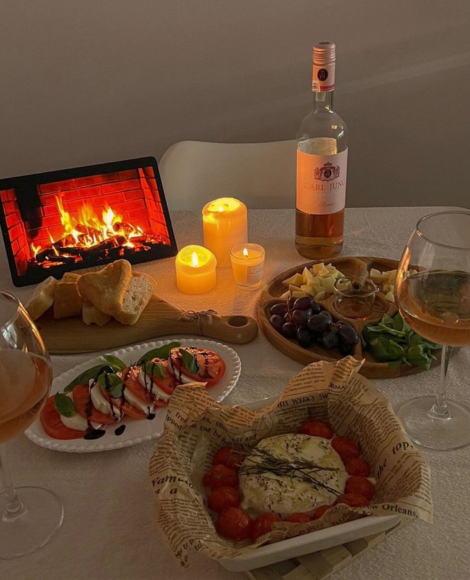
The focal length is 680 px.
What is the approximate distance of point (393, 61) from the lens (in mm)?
2311

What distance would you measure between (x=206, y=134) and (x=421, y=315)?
1.70 m

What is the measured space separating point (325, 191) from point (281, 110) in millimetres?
1170

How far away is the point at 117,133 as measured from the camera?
239cm

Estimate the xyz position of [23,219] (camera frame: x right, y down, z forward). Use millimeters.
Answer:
(-427, -142, 1379)

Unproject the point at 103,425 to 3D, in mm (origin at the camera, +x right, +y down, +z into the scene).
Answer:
(-181, 186, 938)

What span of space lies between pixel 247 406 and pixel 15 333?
0.99ft

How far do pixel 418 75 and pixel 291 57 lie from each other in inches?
17.7

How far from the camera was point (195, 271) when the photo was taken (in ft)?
4.29

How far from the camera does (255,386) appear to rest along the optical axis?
1.05 meters

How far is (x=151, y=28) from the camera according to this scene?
2205 millimetres

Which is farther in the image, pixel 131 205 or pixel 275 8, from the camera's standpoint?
pixel 275 8

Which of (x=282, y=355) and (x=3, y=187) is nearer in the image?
(x=282, y=355)

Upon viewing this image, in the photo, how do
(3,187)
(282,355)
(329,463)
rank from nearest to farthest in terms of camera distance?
(329,463) → (282,355) → (3,187)

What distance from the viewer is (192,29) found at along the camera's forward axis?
7.28 ft

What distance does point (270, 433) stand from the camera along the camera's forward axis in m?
0.85

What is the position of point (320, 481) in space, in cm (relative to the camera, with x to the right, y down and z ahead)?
(9, 21, 75)

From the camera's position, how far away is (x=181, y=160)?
188 centimetres

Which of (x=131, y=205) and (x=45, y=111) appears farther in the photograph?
(x=45, y=111)

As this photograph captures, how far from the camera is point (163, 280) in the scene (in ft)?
4.51

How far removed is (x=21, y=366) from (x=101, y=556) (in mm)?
242

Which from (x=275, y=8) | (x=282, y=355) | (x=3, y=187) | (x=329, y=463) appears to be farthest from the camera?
(x=275, y=8)

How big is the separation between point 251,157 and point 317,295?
2.56 ft
